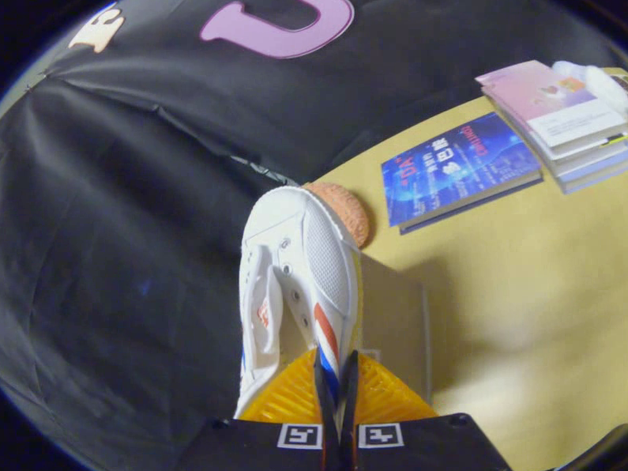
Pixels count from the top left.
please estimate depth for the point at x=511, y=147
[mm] 281 mm
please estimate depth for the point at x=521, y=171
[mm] 260 mm
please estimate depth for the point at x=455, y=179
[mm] 346 mm
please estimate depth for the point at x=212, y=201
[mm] 724 mm
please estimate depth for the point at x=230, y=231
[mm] 735 mm
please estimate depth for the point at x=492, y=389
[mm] 207 mm
